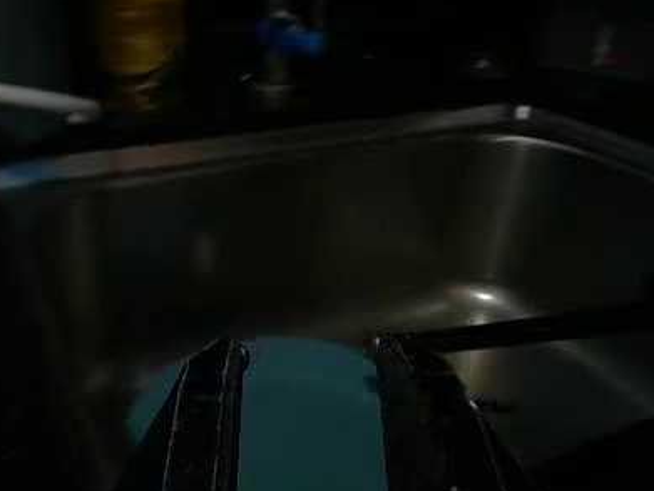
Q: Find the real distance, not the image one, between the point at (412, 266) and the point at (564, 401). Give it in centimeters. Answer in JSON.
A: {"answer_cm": 18.0}
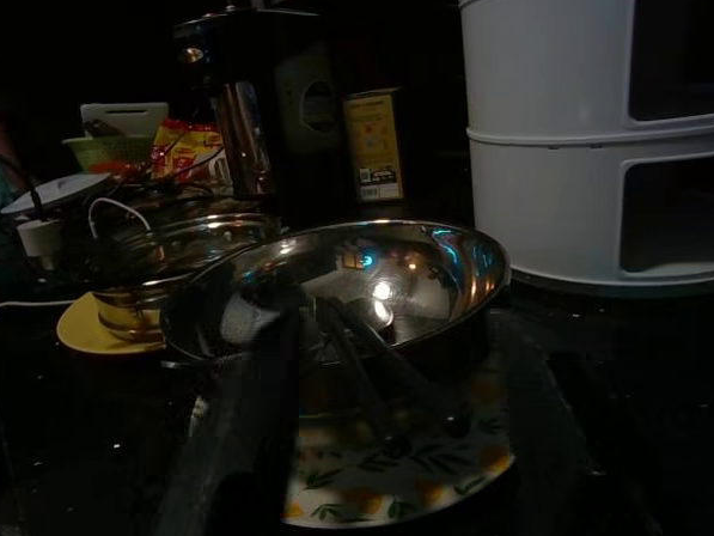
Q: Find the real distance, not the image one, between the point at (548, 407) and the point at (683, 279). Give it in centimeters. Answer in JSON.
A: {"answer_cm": 28.9}
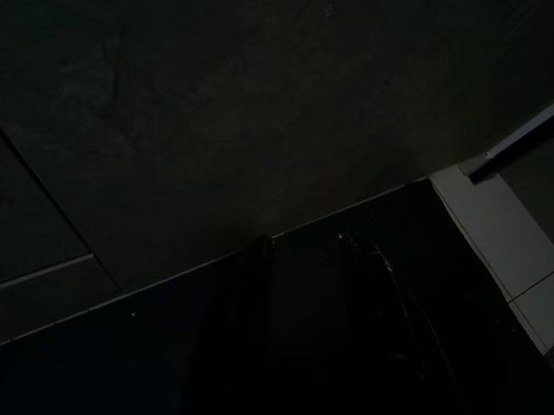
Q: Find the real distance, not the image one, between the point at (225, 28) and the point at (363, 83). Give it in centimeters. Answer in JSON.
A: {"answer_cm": 17.9}
